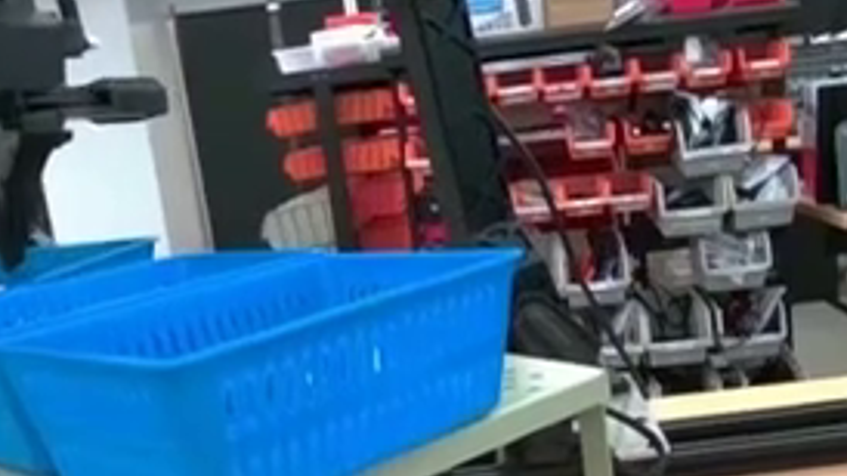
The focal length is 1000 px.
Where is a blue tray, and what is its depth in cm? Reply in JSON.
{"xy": [227, 394], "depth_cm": 26.4}
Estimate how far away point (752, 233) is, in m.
2.15
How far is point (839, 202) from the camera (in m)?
2.10
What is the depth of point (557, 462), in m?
0.68
